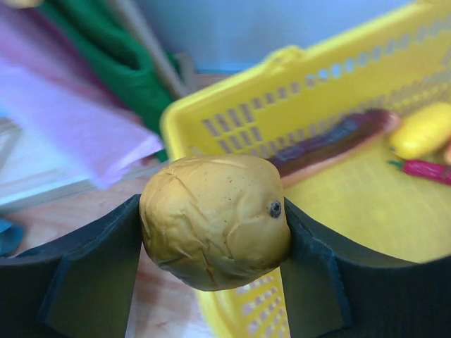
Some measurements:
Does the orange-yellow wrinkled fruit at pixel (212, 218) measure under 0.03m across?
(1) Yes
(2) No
2

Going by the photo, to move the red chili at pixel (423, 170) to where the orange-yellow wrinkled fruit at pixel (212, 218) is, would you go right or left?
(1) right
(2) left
2

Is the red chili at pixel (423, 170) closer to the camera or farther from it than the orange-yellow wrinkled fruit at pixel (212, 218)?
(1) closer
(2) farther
2

